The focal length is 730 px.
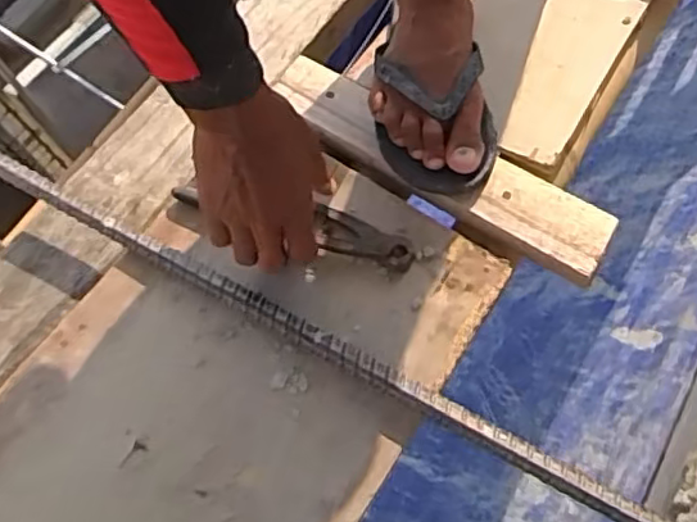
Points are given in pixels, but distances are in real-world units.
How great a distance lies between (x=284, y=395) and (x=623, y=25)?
472 millimetres

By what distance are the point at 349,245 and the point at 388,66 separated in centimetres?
16.1

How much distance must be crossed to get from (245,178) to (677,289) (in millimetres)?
833

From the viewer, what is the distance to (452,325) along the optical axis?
0.599 meters

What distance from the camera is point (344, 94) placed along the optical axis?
2.183 feet

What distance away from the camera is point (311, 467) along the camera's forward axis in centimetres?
58.0

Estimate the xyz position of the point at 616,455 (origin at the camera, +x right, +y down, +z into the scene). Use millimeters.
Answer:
(376, 260, 1037)

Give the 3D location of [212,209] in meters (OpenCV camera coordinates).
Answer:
(-0.098, -0.043, 0.559)

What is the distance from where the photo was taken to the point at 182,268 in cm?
63.1

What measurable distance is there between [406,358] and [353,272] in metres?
0.086

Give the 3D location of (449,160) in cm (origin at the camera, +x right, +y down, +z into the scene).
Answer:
(8.7, -8.6, 59.8)

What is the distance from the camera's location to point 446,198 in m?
0.622

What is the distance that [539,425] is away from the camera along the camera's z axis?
1.208 meters

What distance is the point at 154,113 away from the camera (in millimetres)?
755

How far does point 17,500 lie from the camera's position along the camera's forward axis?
60.3 centimetres

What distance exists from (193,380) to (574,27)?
477 mm

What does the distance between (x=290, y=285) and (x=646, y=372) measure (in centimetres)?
67.0

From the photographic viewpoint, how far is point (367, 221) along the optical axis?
642 mm
